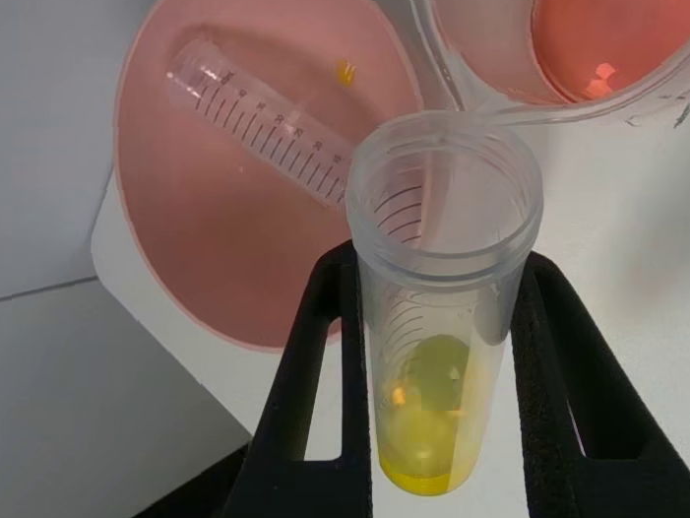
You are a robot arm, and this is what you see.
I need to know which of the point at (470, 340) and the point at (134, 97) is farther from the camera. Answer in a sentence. In terms of distance to the camera, between the point at (470, 340) and the point at (134, 97) the larger belongs to the point at (134, 97).
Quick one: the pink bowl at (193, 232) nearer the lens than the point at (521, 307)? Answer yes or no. no
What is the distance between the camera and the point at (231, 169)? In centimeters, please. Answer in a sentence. The point at (231, 169) is at a depth of 31.3 cm.
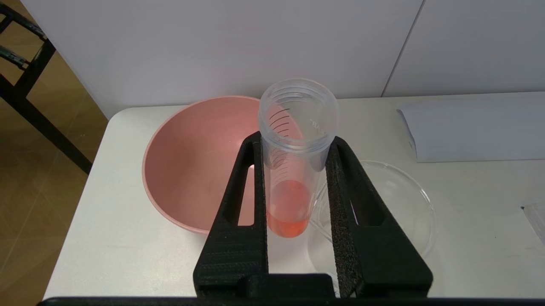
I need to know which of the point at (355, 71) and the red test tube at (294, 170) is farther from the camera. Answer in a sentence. In terms of distance to the camera, between the point at (355, 71) and the red test tube at (294, 170) the larger belongs to the point at (355, 71).
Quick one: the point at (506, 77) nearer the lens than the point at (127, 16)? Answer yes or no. no
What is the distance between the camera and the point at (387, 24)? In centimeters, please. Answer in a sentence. The point at (387, 24) is at a depth of 30.9 cm.
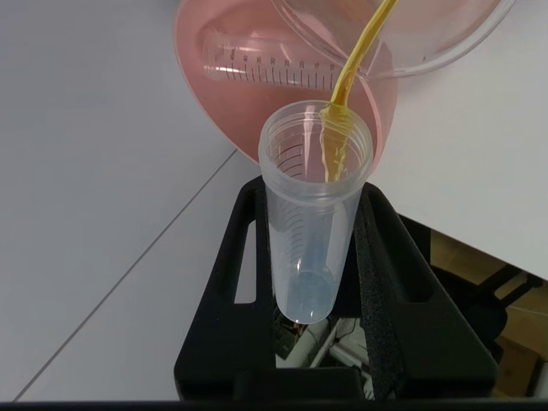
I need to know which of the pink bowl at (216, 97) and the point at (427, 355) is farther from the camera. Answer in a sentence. In terms of distance to the camera, between the pink bowl at (216, 97) and the point at (427, 355) the larger belongs to the pink bowl at (216, 97).
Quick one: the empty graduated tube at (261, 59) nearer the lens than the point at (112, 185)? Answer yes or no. yes
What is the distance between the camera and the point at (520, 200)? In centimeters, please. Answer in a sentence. The point at (520, 200) is at a depth of 26.5 cm.
